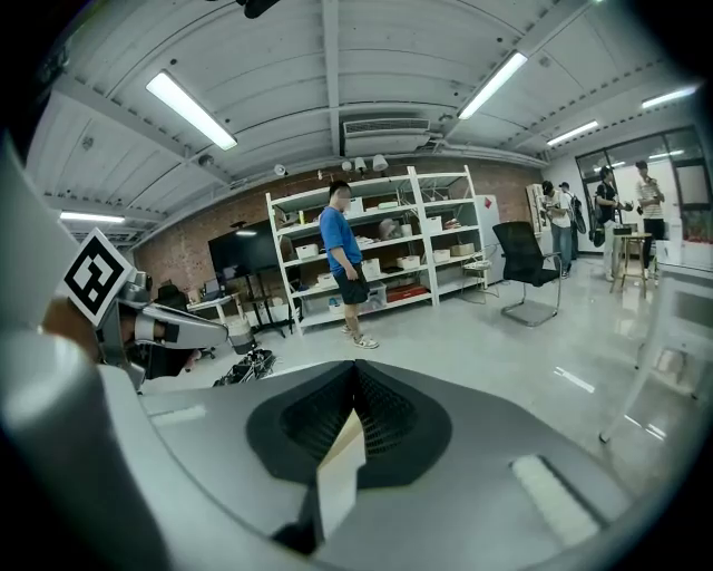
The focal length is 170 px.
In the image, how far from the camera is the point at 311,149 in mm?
2268

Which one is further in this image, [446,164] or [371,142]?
[446,164]

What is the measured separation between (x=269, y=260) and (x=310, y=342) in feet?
4.027

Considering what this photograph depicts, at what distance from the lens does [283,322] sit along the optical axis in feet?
8.461

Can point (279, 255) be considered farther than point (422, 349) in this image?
Yes

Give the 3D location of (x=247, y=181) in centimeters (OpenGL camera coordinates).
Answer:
(-178.8, 158.5, -225.2)

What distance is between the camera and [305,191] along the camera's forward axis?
95.68 inches

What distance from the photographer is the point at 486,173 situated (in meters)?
2.542

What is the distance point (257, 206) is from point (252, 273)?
3.749ft

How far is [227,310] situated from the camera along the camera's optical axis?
8.300 ft

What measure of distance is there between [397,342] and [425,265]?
1075mm

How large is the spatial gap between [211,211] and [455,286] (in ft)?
13.875

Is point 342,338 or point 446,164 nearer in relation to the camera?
point 342,338

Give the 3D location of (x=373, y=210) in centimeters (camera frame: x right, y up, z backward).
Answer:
(20.2, 83.9, -199.3)

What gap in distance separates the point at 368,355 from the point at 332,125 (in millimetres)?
2636

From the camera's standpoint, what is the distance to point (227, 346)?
2072 millimetres

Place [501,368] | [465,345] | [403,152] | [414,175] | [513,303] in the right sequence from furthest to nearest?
[403,152], [414,175], [513,303], [465,345], [501,368]

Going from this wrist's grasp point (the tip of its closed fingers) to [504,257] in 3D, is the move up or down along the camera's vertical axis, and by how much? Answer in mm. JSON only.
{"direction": "up", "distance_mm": 272}

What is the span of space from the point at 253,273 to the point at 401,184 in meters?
2.427

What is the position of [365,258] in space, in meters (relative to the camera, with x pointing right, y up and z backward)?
(0.131, 0.309, -2.568)

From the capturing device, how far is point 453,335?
4.595 ft

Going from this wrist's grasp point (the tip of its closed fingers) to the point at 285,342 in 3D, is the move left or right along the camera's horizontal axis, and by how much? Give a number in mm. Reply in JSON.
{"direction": "left", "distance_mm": 904}

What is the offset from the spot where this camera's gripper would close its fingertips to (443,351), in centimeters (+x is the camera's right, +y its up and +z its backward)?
(71.5, -54.9, -112.5)

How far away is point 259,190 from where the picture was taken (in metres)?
2.382

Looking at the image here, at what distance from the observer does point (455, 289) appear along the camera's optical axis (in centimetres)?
215.6

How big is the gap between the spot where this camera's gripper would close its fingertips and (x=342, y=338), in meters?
1.867

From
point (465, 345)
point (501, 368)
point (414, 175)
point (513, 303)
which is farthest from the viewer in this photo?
point (414, 175)
